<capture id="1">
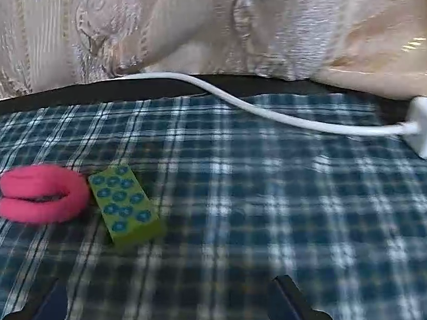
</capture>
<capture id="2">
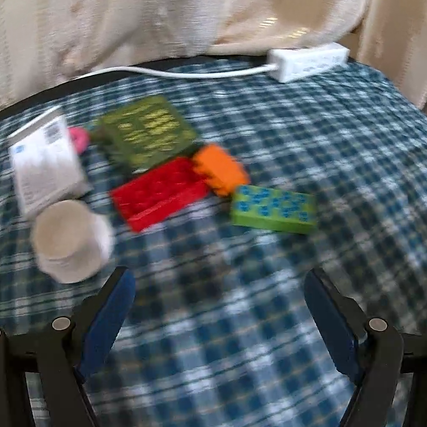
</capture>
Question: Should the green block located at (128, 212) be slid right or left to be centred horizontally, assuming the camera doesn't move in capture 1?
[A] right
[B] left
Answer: [A]

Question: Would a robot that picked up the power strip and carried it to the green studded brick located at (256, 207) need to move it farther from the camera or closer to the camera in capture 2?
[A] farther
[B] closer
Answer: [B]

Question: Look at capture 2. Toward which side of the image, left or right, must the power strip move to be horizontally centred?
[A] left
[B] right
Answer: [A]

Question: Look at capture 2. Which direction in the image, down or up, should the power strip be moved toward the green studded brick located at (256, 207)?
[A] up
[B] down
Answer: [B]

